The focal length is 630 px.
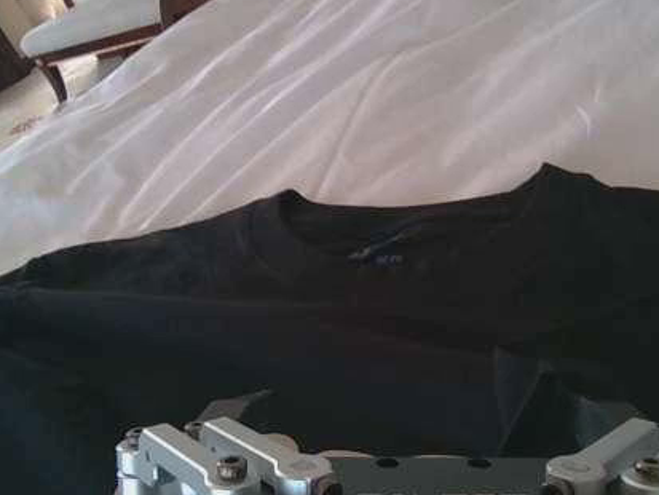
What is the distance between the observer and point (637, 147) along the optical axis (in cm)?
34.8

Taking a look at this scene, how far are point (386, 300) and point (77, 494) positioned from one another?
0.162 m

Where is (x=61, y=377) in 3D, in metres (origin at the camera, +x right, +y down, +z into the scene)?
(-0.137, 0.067, 0.333)

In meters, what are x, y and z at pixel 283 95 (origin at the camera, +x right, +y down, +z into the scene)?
(-0.042, -0.142, 0.591)

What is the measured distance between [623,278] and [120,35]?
11.203 ft

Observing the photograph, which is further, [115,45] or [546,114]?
[115,45]

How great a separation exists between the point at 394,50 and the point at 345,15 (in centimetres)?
19.5

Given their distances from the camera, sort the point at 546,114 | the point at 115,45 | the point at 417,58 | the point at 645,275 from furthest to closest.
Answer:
the point at 115,45
the point at 417,58
the point at 546,114
the point at 645,275

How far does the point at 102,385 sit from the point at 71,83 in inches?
157.30

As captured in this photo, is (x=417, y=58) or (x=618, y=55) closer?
(x=618, y=55)

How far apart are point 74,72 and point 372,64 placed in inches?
155.37

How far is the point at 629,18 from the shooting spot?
0.472m

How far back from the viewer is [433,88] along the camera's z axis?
49.3 cm

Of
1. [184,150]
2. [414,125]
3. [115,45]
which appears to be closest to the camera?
[414,125]

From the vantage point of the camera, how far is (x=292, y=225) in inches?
15.64

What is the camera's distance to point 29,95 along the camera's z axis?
4.169 meters

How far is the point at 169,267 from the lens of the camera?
1.326 feet

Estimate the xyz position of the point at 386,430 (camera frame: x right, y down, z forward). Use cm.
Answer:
(2.4, 7.5, 25.3)

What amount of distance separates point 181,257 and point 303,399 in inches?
6.49

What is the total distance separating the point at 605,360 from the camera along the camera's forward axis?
0.785 ft

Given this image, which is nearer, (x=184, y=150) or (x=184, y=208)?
(x=184, y=208)

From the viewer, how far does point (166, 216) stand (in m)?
0.488

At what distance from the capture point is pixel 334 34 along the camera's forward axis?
2.316ft
